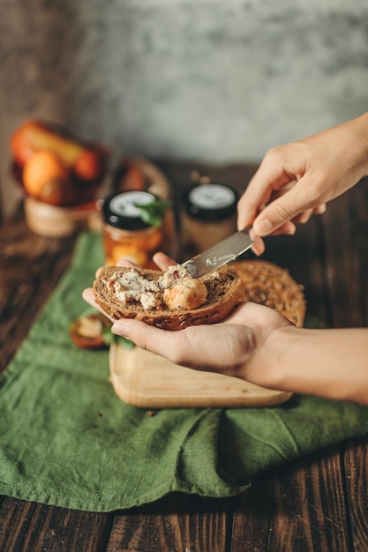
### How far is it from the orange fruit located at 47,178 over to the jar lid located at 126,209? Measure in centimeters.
13.8 cm

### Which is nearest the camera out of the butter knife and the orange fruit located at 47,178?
the butter knife

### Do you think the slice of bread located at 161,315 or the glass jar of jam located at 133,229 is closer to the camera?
the slice of bread

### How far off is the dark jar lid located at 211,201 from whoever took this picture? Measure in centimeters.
95.0 cm

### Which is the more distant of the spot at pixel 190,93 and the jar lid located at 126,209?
the spot at pixel 190,93

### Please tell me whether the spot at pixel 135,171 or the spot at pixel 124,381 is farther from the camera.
the spot at pixel 135,171

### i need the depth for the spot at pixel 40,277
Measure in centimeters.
100.0 cm

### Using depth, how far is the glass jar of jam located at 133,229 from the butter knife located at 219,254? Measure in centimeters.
14.6 cm

